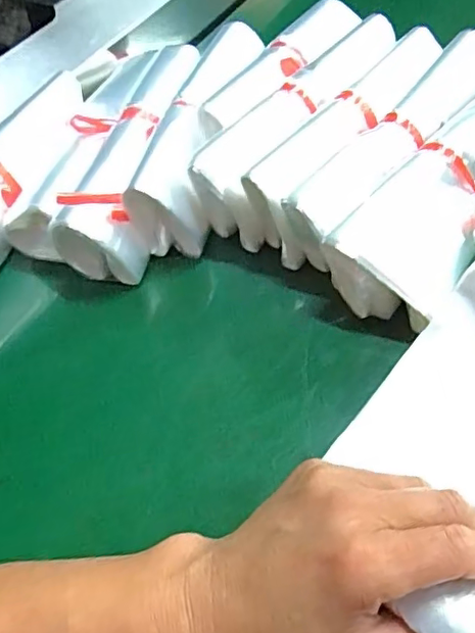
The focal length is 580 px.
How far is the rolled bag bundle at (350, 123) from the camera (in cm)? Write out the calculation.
Edge pixels: (431, 32), (281, 260)
Physical size ≈ 19.8 cm
Size in the image = √((431 − 281)² + (260 − 32)²) = 273 px
Distance = focal length × physical size ÷ size in the image = 580 × 19.8 ÷ 273 = 42.1 cm
